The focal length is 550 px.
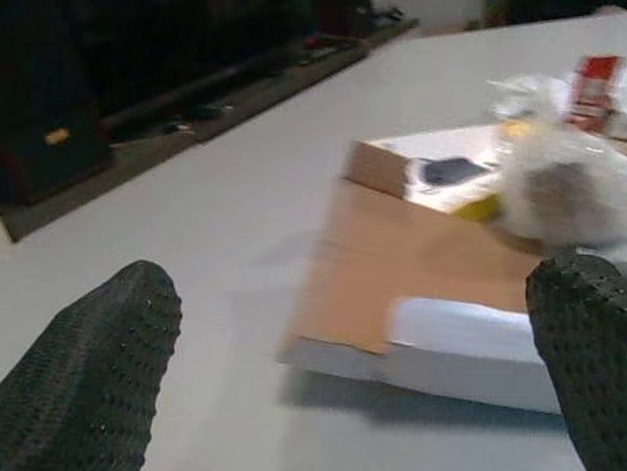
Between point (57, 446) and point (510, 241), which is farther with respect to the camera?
point (510, 241)

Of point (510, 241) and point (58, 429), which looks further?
point (510, 241)

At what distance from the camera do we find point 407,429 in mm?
257

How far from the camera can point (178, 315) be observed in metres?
0.103

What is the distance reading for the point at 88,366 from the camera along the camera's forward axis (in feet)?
0.220

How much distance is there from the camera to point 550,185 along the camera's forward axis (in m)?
0.318

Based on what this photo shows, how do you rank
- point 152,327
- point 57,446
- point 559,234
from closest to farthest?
1. point 57,446
2. point 152,327
3. point 559,234

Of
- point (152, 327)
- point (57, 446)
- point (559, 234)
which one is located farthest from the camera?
point (559, 234)

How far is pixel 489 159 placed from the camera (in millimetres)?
455

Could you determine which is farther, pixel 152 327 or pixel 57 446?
pixel 152 327

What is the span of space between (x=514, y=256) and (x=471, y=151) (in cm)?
14.1

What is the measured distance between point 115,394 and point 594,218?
314mm

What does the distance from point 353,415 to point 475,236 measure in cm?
14.8

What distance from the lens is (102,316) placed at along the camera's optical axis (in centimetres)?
7.6

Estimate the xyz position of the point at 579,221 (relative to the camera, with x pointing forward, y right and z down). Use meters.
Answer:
(0.320, 0.156, -0.008)

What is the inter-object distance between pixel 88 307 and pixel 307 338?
163mm

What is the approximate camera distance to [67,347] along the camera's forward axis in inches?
2.75

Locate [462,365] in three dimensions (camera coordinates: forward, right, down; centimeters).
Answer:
(20.5, 5.6, 4.9)

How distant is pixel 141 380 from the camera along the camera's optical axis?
3.27 inches

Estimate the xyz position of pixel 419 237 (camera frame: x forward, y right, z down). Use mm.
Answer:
(346, 67, 2)

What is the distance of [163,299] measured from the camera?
0.313ft

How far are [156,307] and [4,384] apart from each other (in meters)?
0.029

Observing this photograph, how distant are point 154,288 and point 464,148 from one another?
0.401 meters
